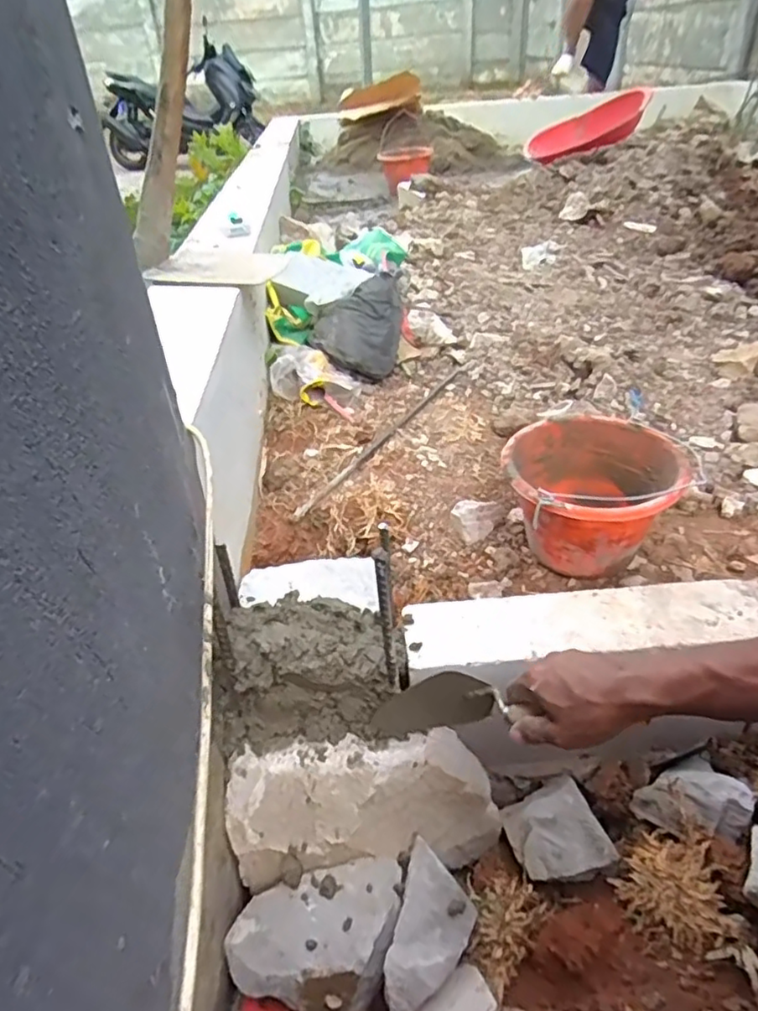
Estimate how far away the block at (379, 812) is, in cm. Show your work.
Endpoints: (224, 823), (490, 789)
Physical size ≈ 30.4 cm
Size in pixels = sqrt((490 - 224)^2 + (823 - 789)^2) = 268 px
Focal length ≈ 620 px
Distance from the camera = focal length * physical size / size in pixels = 620 * 30.4 / 268 = 70.3 cm
